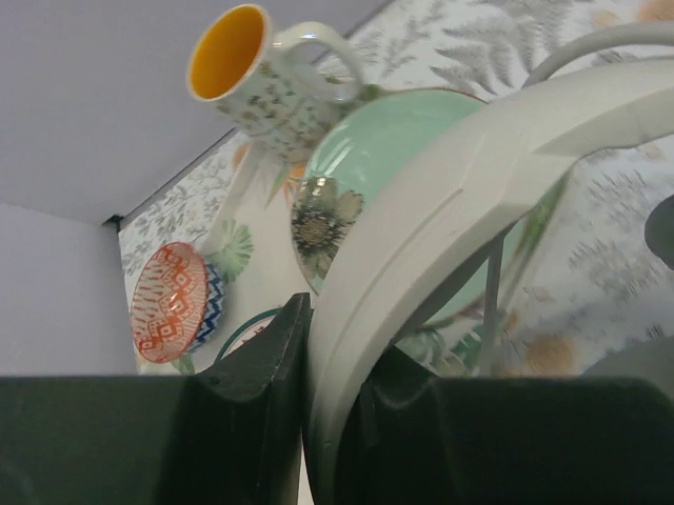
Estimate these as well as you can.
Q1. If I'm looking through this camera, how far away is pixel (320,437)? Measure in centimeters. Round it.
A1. 9 cm

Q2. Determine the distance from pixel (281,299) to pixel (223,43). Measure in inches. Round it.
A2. 9 in

